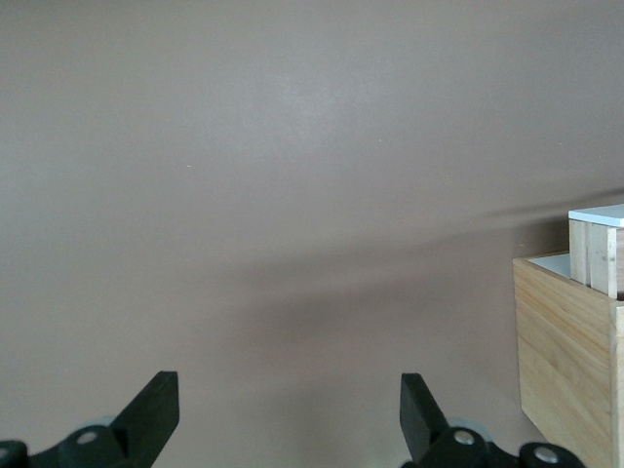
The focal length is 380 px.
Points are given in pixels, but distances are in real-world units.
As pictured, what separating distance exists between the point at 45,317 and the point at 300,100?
51.3 cm

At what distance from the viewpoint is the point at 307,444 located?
2.037 ft

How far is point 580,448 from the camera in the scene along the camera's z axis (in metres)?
0.460

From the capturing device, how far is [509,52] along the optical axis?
1.692 feet

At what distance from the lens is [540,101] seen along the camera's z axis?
0.527 metres

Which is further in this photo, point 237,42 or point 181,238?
point 181,238

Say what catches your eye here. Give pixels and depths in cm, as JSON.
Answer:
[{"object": "drawer", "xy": [597, 215], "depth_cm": 40.6}]

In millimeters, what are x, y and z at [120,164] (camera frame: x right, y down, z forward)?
(-282, -107, 544)

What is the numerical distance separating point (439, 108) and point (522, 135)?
0.414 feet

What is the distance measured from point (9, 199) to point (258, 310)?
403 millimetres

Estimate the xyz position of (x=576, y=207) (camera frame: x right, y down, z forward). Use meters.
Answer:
(0.388, -0.046, 0.555)

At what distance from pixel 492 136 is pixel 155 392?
1.792ft

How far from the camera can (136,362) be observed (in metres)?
0.595

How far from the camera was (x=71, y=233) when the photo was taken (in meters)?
0.562

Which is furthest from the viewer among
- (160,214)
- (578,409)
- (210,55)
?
(160,214)

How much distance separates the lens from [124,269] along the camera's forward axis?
570 millimetres

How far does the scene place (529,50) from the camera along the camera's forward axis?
1.691 ft

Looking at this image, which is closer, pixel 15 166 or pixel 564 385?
pixel 564 385
